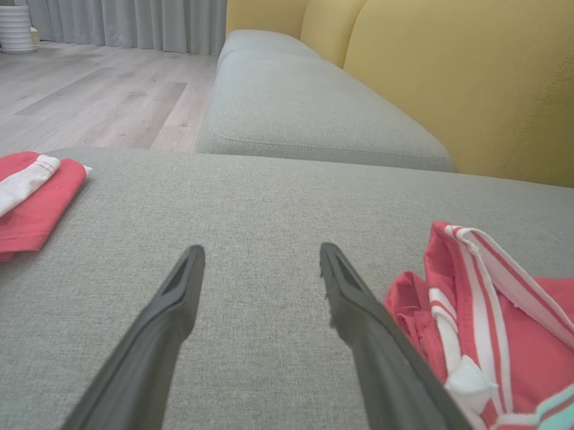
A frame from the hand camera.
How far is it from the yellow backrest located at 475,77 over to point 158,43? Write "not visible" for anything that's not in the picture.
352.7cm

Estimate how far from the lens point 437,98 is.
81.0cm

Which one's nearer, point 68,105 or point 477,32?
point 477,32

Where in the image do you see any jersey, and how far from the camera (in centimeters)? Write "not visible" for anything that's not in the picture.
523,335, 18.3cm

